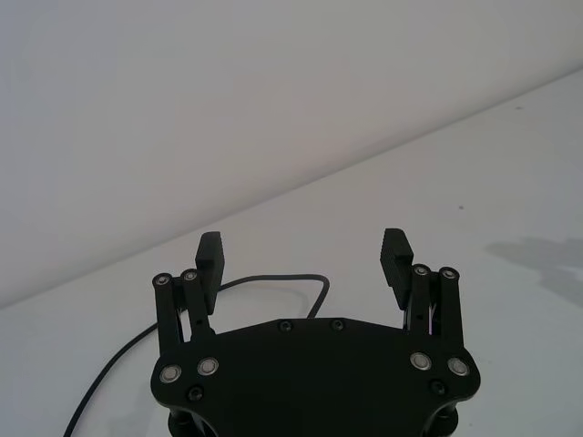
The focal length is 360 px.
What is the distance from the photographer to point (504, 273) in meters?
0.32

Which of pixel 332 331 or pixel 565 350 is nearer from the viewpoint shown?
pixel 332 331

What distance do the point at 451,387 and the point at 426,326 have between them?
0.04m

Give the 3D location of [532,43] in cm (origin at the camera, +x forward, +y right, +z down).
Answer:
(65.5, 44.7, -32.7)

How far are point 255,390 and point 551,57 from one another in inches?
34.22

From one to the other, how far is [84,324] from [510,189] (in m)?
0.53

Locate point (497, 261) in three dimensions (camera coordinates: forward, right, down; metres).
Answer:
(0.336, 0.196, 0.039)

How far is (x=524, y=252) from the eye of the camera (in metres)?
0.33

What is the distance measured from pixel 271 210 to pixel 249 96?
0.16 metres

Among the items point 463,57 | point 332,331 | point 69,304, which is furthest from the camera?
point 463,57

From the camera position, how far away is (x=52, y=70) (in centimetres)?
37.6

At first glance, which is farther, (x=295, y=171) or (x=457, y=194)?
(x=295, y=171)

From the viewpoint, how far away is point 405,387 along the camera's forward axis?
9.9 cm

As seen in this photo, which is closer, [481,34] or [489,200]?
[489,200]

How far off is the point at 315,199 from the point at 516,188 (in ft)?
0.82

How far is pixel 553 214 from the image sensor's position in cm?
36.4

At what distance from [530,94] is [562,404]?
1.893 feet

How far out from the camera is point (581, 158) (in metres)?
0.43

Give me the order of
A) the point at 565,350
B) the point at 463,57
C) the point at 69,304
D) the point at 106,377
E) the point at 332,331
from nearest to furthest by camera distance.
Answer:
the point at 332,331 < the point at 565,350 < the point at 106,377 < the point at 69,304 < the point at 463,57

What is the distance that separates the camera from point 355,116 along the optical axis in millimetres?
568

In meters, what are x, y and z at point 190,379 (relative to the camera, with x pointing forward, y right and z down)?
(0.103, -0.029, 0.046)

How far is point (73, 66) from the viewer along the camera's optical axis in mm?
383

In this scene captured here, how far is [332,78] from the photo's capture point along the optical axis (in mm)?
528
